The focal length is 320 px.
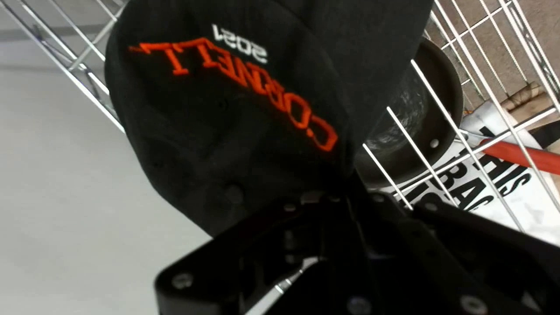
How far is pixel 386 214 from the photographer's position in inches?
4.61

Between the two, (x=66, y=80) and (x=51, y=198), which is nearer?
(x=51, y=198)

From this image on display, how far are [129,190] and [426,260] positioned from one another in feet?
2.083

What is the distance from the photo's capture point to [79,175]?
56.9 cm

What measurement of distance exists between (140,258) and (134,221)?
7.3 cm

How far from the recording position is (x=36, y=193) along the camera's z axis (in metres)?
0.498

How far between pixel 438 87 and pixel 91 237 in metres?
0.583

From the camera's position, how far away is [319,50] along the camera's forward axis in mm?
156

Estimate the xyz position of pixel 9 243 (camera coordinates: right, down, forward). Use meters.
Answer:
(-0.367, 0.115, 0.433)

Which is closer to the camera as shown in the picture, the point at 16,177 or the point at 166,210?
the point at 16,177

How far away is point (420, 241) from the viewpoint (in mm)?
94

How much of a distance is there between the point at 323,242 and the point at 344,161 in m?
0.085

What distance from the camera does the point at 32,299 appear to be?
16.31 inches

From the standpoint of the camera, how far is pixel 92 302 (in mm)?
462

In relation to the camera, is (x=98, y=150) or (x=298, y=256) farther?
(x=98, y=150)

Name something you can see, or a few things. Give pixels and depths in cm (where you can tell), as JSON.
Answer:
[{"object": "printed white bag", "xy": [516, 206]}, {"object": "black cap", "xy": [196, 131]}, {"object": "dark pan", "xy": [437, 144], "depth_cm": 48.9}]

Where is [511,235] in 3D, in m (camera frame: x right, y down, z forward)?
(0.075, 0.025, 0.104)

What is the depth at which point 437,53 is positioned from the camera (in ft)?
1.481
